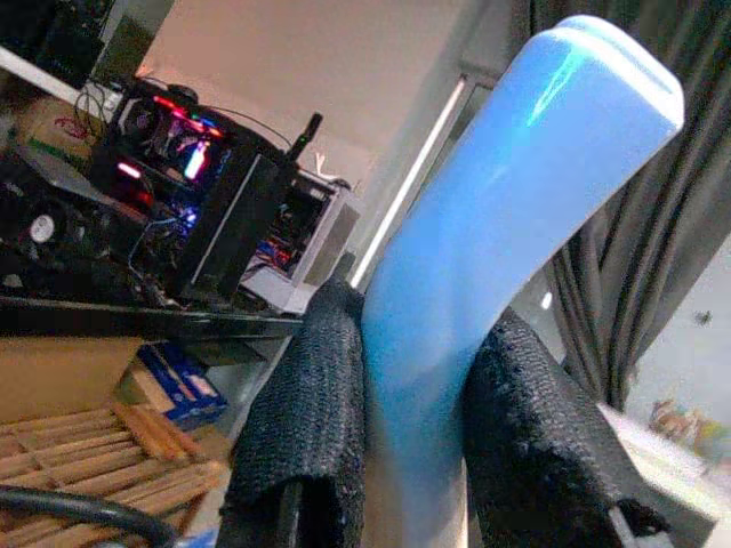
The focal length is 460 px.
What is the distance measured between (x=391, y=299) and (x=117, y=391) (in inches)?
41.79

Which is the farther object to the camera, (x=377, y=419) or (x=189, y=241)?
(x=189, y=241)

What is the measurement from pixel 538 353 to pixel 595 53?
44mm

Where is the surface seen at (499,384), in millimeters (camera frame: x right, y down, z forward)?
(19, 16, 64)

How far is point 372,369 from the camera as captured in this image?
76mm

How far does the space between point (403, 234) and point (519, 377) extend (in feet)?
0.093

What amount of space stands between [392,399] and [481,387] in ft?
0.051

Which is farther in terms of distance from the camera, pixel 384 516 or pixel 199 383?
pixel 199 383

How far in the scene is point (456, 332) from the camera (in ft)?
0.237

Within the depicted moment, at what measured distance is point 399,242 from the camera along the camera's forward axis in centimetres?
7.6

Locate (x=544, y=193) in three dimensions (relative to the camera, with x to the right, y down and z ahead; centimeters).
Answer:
(2.7, -1.1, 6.9)

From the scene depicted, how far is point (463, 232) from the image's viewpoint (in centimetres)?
7.0

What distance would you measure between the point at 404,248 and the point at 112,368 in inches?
38.62

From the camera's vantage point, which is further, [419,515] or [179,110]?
[179,110]

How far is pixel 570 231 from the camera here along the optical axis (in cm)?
7.3

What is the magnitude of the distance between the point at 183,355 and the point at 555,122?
1.228 metres

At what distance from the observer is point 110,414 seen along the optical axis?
90.3cm

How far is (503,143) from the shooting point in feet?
0.223

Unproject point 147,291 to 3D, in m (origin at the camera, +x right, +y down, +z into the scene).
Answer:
(-0.422, 0.044, 0.893)

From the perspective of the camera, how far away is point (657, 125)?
0.068 metres

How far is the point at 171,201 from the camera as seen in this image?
3.358 feet
